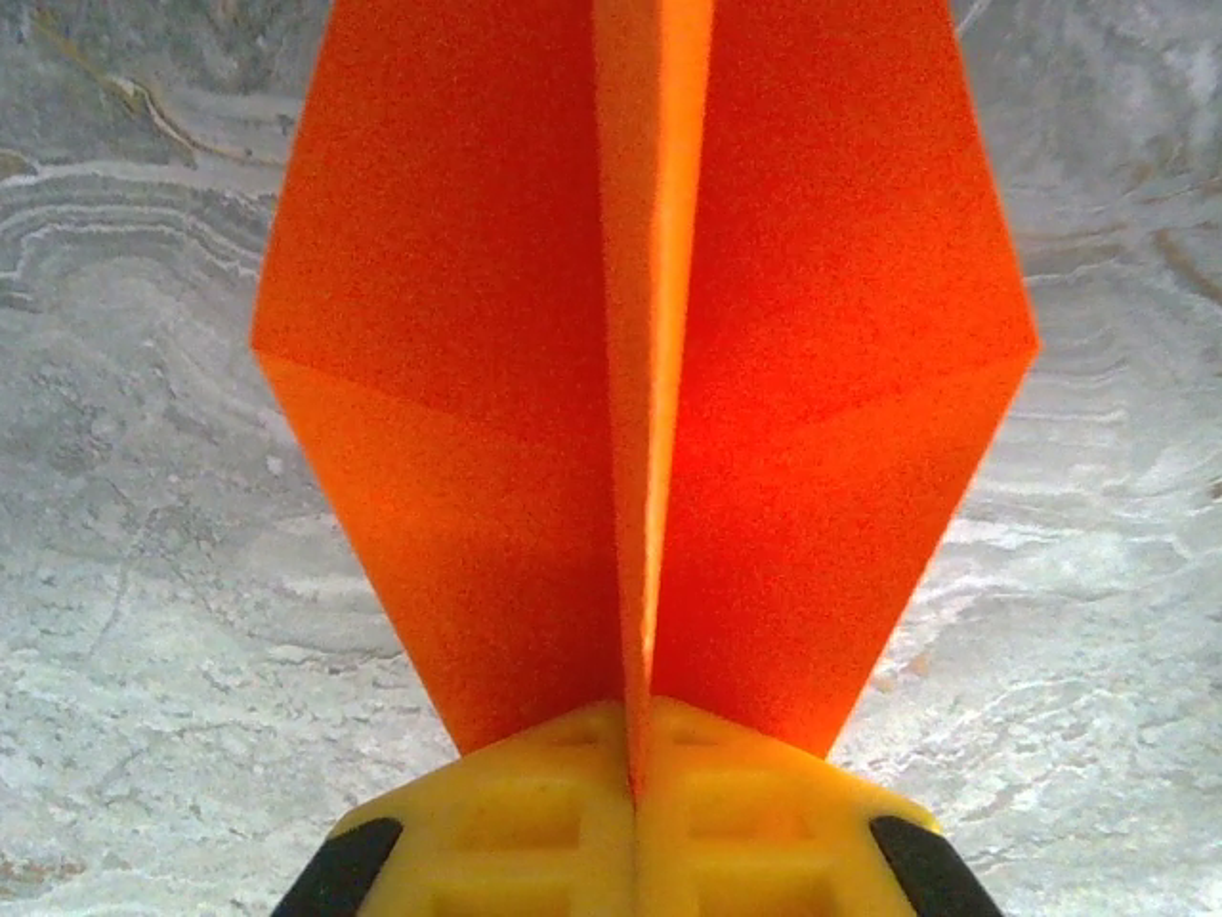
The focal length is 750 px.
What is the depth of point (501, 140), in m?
0.076
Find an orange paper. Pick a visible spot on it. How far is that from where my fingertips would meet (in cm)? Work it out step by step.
Where the fingertips would meet: pixel (630, 741), depth ≈ 9.3 cm
Orange paper: pixel (739, 191), depth ≈ 7.6 cm
Ahead = object depth − fingertip depth = 7.6 − 9.3 = -1.7 cm
Right of the fingertips ≈ 1.1 cm
Down from the fingertips ≈ -6.2 cm
Distance = √(ahead² + right² + down²) = √((-1.7)² + 1.1² + (-6.2)²) = 6.5 cm
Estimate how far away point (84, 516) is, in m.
0.112
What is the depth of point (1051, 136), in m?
0.126
